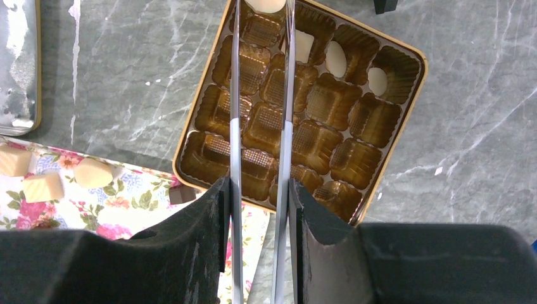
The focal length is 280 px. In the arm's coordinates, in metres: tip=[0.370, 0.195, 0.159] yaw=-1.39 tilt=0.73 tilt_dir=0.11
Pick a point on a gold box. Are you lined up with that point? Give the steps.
Gold box: at (373, 118)
Where the gripper would land if lowered vertically: (260, 151)
Error right in the image ≈ 0.105 m
Error up in the image ≈ 0.033 m
Image right, in the arm's axes = (cos(yaw), sin(yaw)) = (cos(-1.39), sin(-1.39)) = (0.180, -0.984)
Image up, in the arm's axes = (-sin(yaw), cos(yaw)) = (0.984, 0.180)
Move = error right × image right + error up × image up = 0.105 × (0.180, -0.984) + 0.033 × (0.984, 0.180) = (0.051, -0.097) m
Goal = tip + move = (0.370, 0.195) + (0.051, -0.097) = (0.421, 0.098) m
Length of the move = √(0.051² + (-0.097)²) = 0.110 m
Lined up (within 0.02 m)? 0.110 ≥ 0.02, so no
